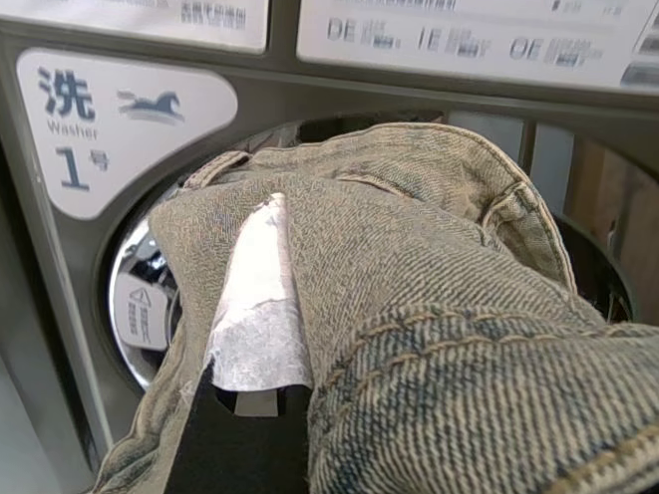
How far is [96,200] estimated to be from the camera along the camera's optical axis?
0.48m

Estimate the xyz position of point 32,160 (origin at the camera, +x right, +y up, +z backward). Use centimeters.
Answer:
(-22.0, 6.4, -46.1)

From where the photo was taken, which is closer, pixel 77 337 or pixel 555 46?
pixel 555 46

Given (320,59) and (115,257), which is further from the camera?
(115,257)

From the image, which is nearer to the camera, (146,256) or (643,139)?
(643,139)

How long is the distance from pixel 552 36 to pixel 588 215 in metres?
0.16

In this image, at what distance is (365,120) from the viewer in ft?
1.36

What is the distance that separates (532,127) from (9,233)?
18.25 inches

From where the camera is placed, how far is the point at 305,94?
0.40 metres

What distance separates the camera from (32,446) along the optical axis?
850 mm

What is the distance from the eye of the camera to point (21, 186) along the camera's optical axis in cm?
50.2

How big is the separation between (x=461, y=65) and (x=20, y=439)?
756mm

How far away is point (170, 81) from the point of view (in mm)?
398

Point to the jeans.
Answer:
[415, 297]

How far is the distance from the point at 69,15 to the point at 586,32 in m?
0.29

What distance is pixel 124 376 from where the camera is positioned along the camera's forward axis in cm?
66.4

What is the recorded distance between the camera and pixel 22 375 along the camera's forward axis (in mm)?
735

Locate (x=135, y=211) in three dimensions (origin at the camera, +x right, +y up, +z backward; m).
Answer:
(-0.151, 0.027, -0.491)
